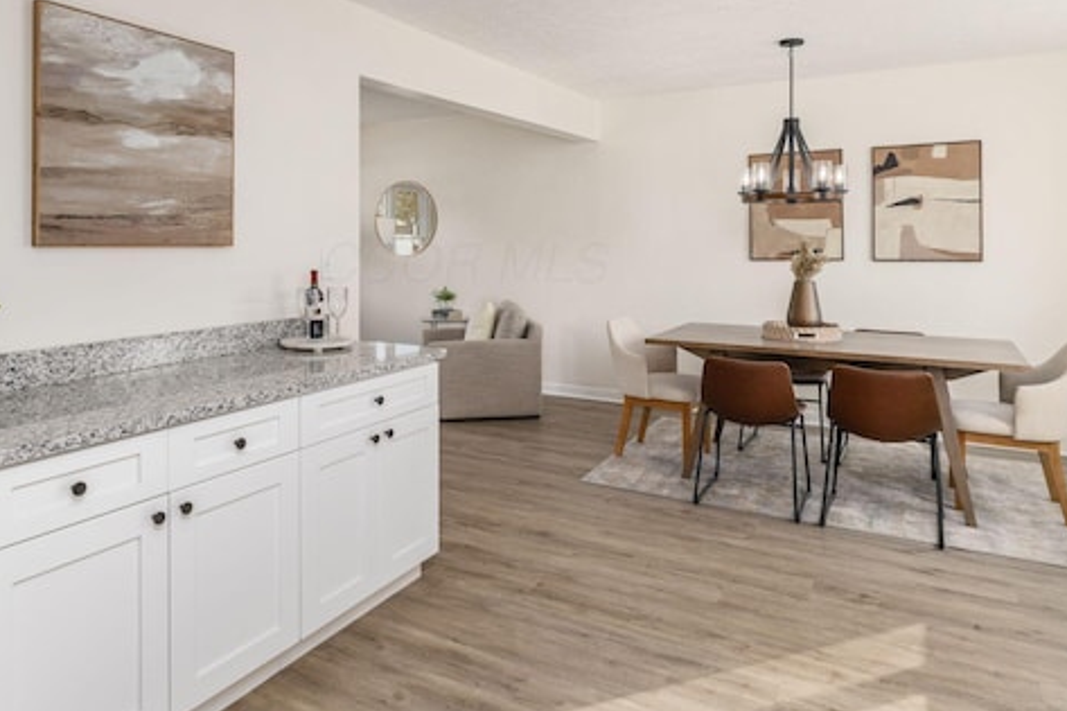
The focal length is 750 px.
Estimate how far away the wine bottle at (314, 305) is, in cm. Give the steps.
Endpoints: (316, 269), (316, 341)
Actual size ~ 29.2 cm
Apparent size = 341 - 269 = 72 px
Depth = focal length * actual size / apparent size = 750 * 29.2 / 72 = 304.2 cm
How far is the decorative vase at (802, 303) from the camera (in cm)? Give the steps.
Endpoints: (803, 280), (803, 327)
Actual size ~ 27.2 cm
Apparent size = 327 - 280 = 47 px
Depth = focal length * actual size / apparent size = 750 * 27.2 / 47 = 434.0 cm
